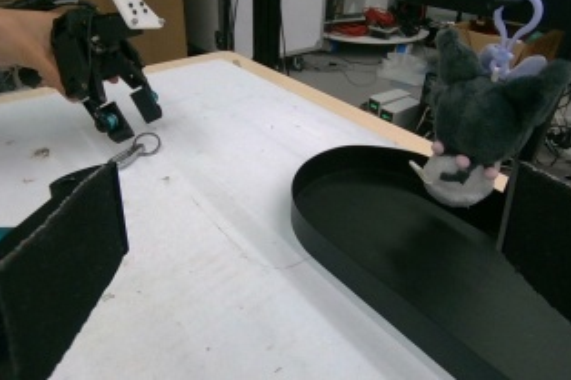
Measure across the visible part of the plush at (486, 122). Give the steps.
Actual span ≈ 9.8 cm
Edges: (464, 205), (499, 75)
Span in pixels = sqrt((499 - 464)^2 + (205 - 75)^2) = 135 px
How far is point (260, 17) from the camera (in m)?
1.453
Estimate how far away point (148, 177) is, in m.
0.397
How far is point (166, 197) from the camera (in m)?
0.368
